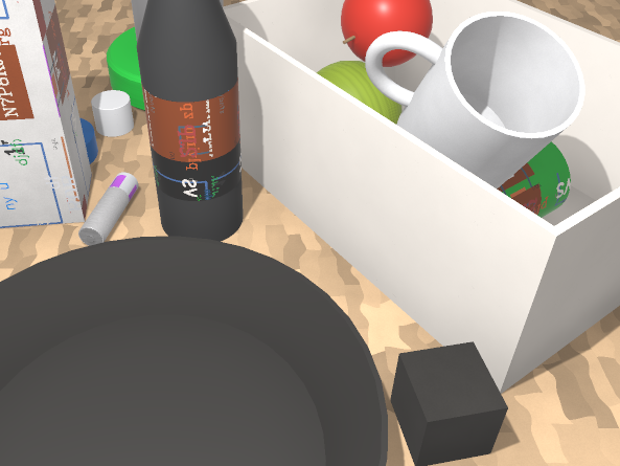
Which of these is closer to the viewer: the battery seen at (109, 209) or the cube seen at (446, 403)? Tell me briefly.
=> Should be the cube.
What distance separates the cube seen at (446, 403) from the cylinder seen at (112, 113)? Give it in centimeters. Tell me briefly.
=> Around 37cm.
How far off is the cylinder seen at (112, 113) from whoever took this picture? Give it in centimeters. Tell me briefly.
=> 55cm from the camera.
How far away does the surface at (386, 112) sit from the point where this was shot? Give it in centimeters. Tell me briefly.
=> 49cm.
